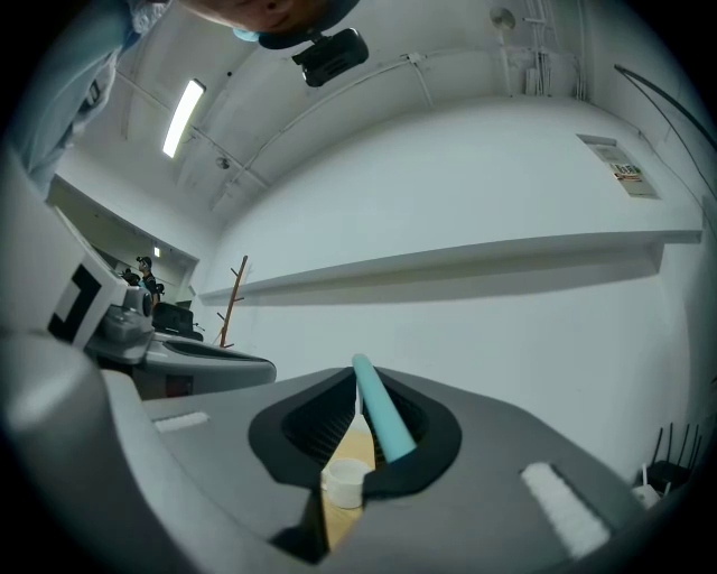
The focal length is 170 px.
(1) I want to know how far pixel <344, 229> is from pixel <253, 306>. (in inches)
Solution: 43.3 in
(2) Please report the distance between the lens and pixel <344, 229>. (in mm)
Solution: 869 mm
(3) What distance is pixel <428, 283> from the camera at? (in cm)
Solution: 70.0 cm
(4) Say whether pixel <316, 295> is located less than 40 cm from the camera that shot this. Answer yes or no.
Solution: No
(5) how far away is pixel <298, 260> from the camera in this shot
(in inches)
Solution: 38.1 in
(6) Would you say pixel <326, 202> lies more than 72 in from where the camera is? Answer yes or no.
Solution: No
